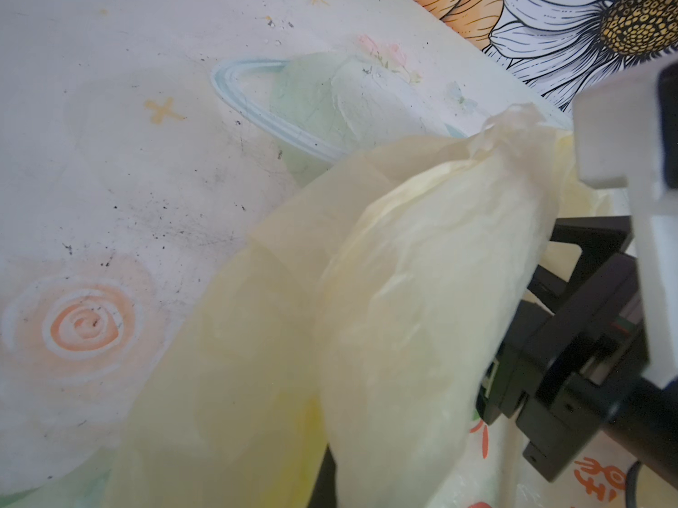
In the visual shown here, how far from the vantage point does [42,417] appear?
0.464 ft

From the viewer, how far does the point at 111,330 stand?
161 mm

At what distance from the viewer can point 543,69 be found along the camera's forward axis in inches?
17.04

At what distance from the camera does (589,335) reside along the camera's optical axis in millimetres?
99

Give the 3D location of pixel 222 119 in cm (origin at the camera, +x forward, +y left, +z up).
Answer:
(22.7, 8.4, 9.2)

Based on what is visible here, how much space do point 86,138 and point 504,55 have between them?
0.506m

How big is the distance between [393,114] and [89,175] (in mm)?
248

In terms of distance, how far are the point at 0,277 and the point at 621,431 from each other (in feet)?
0.892

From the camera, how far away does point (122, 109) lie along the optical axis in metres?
0.202

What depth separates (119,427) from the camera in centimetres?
14.9

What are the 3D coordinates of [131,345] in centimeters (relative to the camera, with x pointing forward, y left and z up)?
(16.1, 10.4, -4.3)

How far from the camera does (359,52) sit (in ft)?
1.041

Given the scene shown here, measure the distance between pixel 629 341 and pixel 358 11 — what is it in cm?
38.5

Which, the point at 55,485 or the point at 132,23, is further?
the point at 132,23

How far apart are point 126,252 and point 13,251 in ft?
0.147

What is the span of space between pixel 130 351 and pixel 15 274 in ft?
0.202

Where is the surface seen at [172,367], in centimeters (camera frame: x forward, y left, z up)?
(16.3, 8.5, -5.4)

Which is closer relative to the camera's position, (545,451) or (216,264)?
(545,451)

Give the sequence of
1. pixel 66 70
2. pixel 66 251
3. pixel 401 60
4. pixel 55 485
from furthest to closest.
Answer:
pixel 401 60, pixel 66 70, pixel 66 251, pixel 55 485

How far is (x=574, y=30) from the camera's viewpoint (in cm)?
38.5

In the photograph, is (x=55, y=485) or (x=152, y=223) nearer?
(x=55, y=485)

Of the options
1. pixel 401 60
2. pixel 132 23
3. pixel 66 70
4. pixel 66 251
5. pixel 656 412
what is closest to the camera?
pixel 656 412

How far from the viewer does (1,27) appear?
0.632 feet
